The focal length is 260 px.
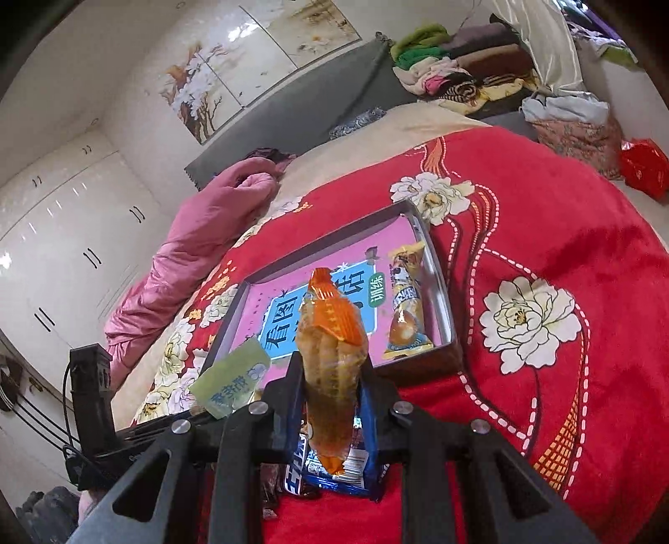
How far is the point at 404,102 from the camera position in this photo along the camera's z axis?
1.47 m

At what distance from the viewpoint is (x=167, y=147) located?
201.5 cm

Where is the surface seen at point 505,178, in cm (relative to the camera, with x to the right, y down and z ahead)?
(22.9, -15.0, 25.7)

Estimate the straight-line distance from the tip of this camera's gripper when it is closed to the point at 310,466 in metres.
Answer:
0.09

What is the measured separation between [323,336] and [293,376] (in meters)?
0.02

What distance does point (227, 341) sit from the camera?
356 mm

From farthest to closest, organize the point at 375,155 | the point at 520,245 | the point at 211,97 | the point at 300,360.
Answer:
the point at 211,97 > the point at 375,155 > the point at 520,245 > the point at 300,360

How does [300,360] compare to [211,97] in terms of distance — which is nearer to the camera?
[300,360]

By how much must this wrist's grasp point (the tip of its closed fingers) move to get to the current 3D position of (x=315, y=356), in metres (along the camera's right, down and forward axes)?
(-0.007, -0.013, -0.036)

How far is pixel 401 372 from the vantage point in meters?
0.17

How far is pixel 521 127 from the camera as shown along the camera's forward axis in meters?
0.90

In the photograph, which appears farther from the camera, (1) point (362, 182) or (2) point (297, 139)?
(2) point (297, 139)

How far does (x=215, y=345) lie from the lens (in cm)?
33.9

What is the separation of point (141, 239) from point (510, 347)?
9.878ft

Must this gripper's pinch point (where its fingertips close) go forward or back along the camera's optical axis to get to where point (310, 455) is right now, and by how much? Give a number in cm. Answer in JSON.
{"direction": "forward", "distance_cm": 3.2}

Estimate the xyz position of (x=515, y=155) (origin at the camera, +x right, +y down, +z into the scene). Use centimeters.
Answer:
(28.3, -21.1, 27.6)

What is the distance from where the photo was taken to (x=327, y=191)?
618mm

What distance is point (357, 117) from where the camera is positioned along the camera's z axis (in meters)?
1.46

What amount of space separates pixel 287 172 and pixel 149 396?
4.786 ft

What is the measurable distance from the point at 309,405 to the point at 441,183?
365mm

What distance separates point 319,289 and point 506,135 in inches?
19.99

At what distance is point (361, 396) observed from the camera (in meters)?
0.09

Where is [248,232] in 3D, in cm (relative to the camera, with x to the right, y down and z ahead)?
(-26.2, -19.0, 76.4)

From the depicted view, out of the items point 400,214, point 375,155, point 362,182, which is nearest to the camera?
point 400,214

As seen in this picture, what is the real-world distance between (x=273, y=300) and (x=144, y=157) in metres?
3.10

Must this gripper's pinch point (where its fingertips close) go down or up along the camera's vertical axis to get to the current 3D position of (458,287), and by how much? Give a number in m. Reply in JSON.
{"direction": "up", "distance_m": 0.041}

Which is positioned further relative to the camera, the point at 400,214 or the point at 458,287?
the point at 400,214
